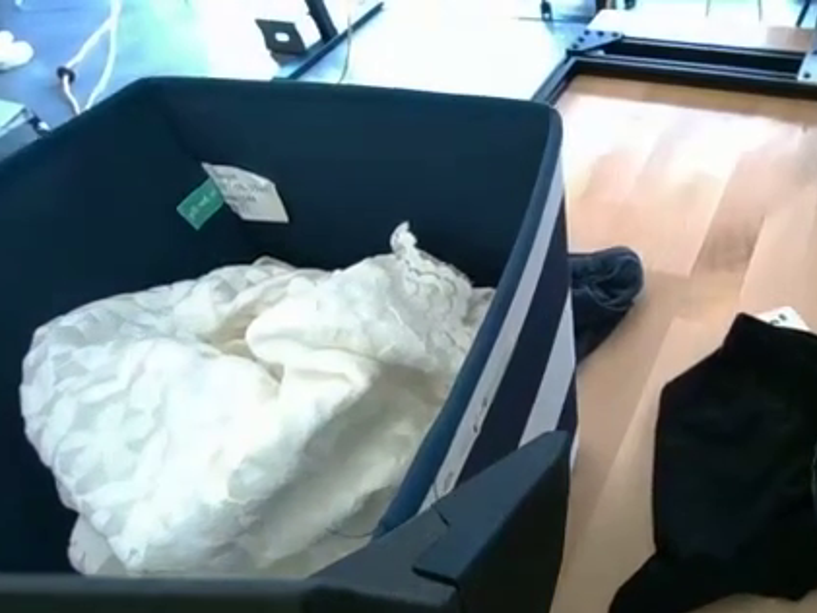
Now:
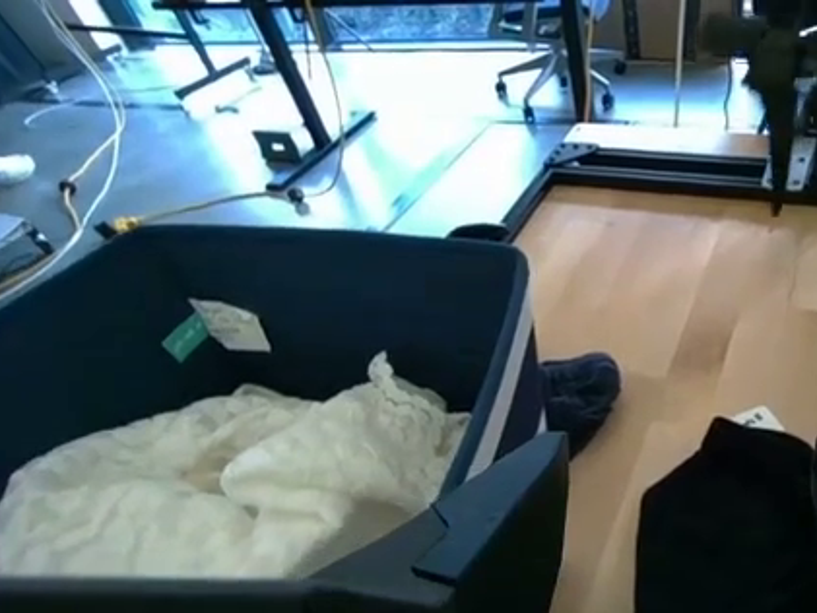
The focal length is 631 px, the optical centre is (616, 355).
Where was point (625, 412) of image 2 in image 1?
[647, 307]
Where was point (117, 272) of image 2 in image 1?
[124, 128]
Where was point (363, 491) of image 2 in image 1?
[389, 354]
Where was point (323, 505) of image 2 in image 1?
[349, 366]
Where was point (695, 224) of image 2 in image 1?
[725, 119]
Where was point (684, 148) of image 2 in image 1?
[715, 39]
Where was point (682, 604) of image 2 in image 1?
[700, 491]
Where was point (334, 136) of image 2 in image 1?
[341, 28]
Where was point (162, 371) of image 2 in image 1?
[178, 237]
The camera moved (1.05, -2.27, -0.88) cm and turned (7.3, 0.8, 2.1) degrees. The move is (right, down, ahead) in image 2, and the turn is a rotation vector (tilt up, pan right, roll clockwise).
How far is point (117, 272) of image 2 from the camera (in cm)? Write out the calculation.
Match in image 1: (124, 128)
Lens distortion: too large to triangulate
Depth by eye ≈ 35.8 cm
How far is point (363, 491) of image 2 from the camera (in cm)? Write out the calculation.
Match in image 1: (389, 354)
Lens distortion: small
Without the rotation = (389, 354) rotated by (-7.3, -0.8, -2.1) degrees = (379, 444)
Shift in y = 444 - 491 = -47 px
Pixels from centre = 444 - 355 = 89 px
Depth = (focal length * move down - pixels from centre * move ahead) / shift = (631 * (-2.27) - 89 * (-0.88)) / (-47) = (-1432.37 - (-78.32)) / (-47) = -1354.05 / (-47) = 28.8 cm
